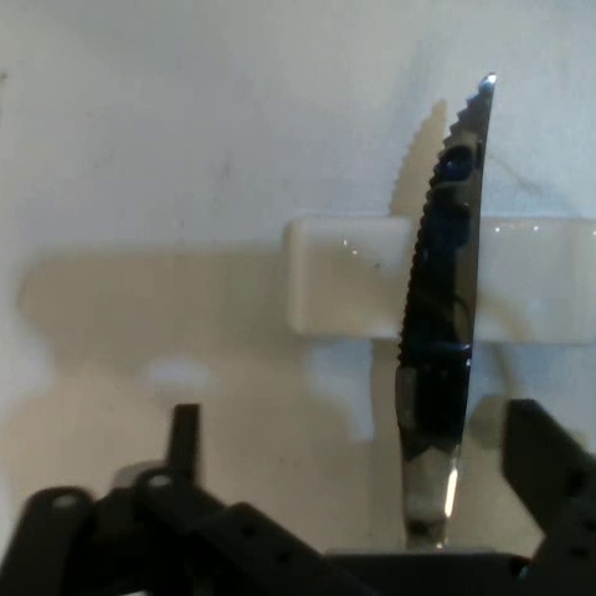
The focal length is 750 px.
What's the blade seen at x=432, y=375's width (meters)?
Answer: 0.016 m
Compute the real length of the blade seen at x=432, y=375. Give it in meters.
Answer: 0.112 m
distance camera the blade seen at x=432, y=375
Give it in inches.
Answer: 7.4 in
